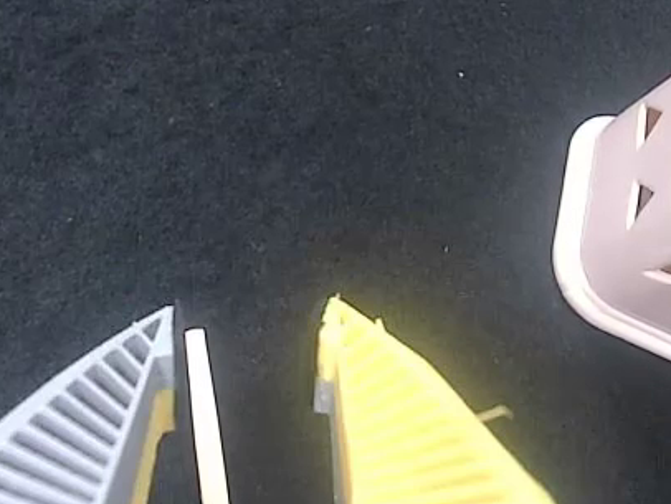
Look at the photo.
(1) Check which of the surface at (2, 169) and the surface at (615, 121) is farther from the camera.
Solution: The surface at (615, 121).
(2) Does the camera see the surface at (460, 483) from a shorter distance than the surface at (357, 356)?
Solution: Yes.
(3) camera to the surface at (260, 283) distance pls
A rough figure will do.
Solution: 0.19 m.
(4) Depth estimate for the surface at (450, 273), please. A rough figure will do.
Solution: 0.21 m.
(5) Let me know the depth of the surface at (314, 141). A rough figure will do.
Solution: 0.21 m.
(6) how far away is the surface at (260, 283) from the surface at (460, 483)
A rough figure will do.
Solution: 0.10 m.
